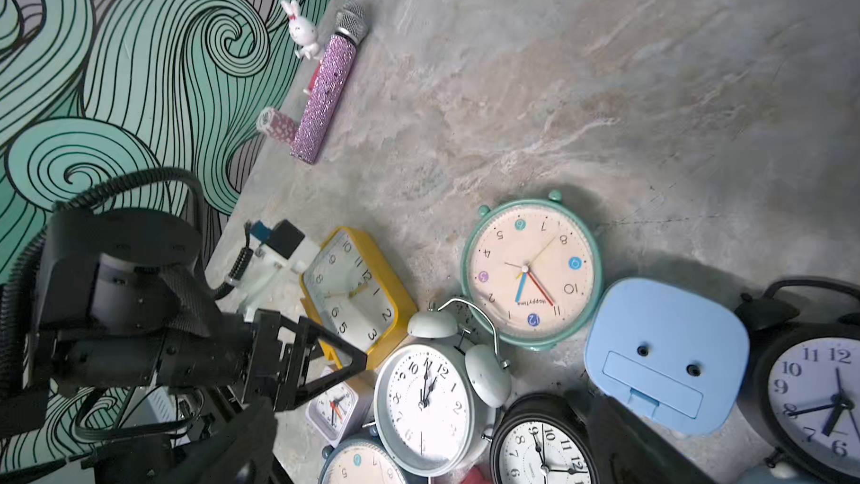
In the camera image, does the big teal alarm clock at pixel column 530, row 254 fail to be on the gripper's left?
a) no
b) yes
b
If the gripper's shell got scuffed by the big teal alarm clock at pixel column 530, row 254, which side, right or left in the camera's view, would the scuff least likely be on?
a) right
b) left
b
